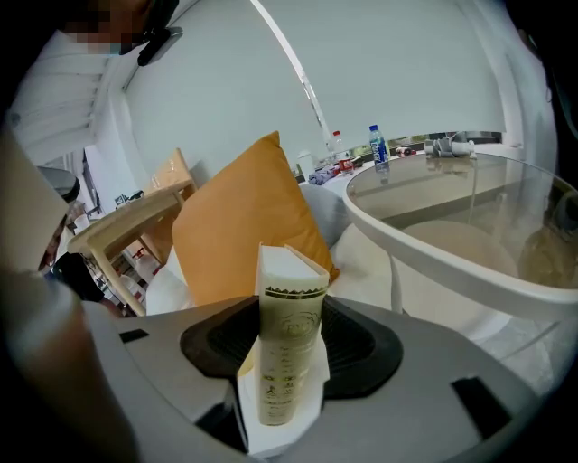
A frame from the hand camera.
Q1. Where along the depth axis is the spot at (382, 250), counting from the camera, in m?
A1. 0.220 meters or so.

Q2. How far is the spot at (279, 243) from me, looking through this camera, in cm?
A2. It's 25.7 centimeters away.

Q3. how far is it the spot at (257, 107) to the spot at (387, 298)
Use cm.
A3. Roughly 104.3 centimeters in a straight line.

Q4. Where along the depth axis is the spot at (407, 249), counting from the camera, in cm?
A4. Roughly 9.9 centimeters from the viewpoint.

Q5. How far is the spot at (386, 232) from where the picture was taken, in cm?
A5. 12.1 centimeters, roughly.

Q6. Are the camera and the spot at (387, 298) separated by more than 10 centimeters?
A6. Yes.

